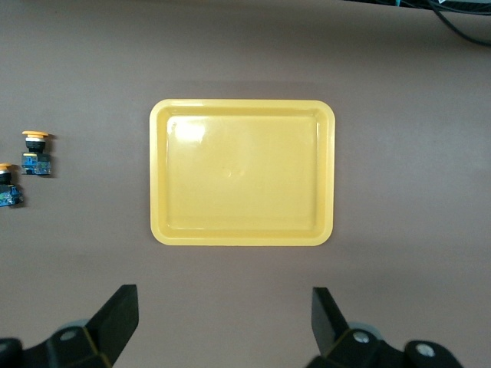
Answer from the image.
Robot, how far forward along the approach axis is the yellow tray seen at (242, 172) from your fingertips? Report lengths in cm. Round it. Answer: 41
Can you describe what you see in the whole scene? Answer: An empty yellow tray with rounded corners sits in the middle of a plain greyish surface. Two small blue and dark objects with orange tops are at the left edge, and some dark cables show in the top right corner. Two black gripper parts reach in from the bottom.
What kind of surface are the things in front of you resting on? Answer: A plain, greyish flat surface
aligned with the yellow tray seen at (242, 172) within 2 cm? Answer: no
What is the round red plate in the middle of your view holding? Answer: It's a rectangular yellow tray, and it's empty.
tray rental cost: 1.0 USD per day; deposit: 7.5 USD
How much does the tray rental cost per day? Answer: 1.0 USD per day
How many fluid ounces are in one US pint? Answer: 16 fluid ounces
